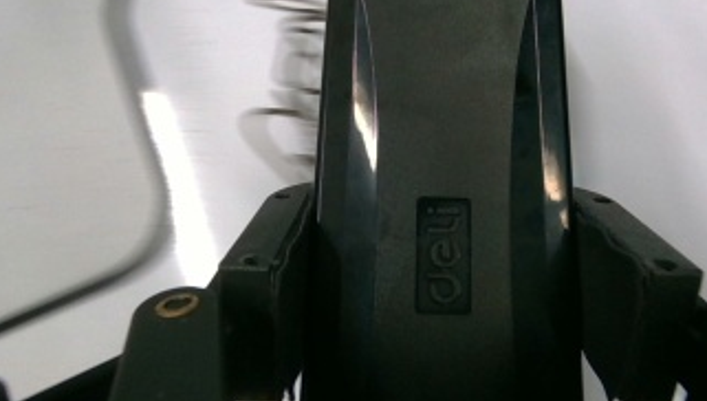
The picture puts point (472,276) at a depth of 76 mm.
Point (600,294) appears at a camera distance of 70 mm.
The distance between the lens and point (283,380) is 71 mm.
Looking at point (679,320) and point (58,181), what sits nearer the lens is point (679,320).
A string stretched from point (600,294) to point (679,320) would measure 11 mm.
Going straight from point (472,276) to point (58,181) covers 111 mm.
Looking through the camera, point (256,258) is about 69 mm away.
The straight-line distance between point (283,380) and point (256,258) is 19 mm.
